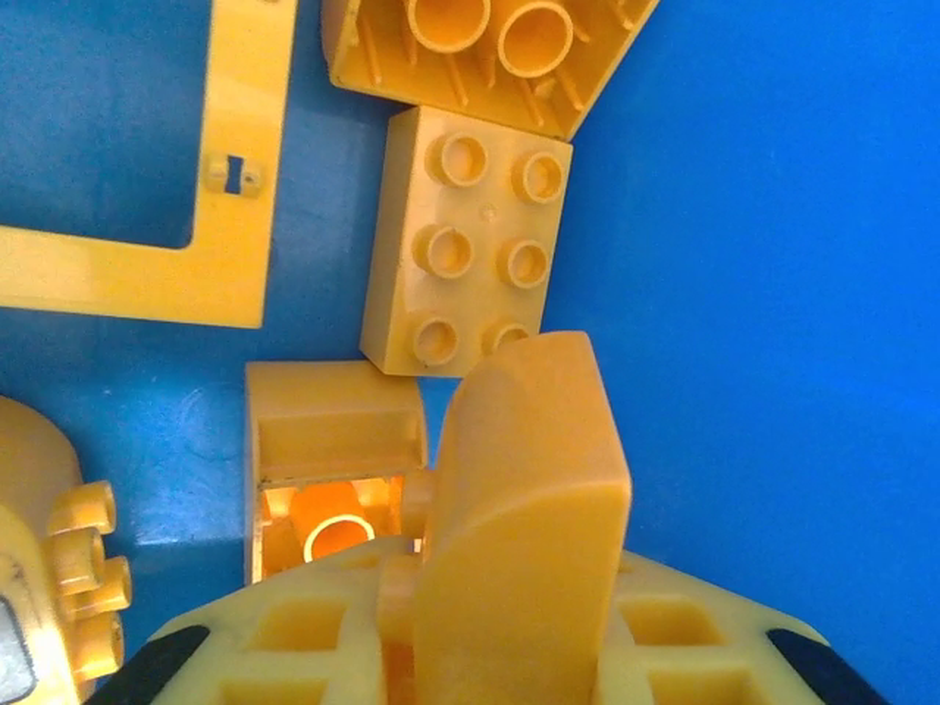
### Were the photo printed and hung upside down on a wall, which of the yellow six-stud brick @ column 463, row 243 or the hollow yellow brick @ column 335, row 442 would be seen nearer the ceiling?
the hollow yellow brick

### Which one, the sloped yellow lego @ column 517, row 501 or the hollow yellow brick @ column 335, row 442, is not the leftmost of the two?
the sloped yellow lego

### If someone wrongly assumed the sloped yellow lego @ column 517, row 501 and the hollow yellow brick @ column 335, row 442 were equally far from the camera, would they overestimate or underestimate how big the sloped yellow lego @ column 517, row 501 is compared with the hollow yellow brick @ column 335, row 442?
overestimate

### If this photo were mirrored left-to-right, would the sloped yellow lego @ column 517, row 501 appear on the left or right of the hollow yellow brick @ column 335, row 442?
left

